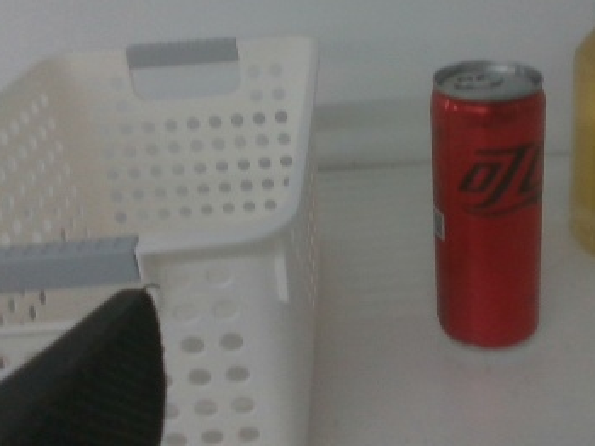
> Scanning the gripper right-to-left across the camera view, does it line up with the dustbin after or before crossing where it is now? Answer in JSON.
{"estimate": "after"}
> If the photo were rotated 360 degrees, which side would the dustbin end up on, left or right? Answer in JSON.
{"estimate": "left"}
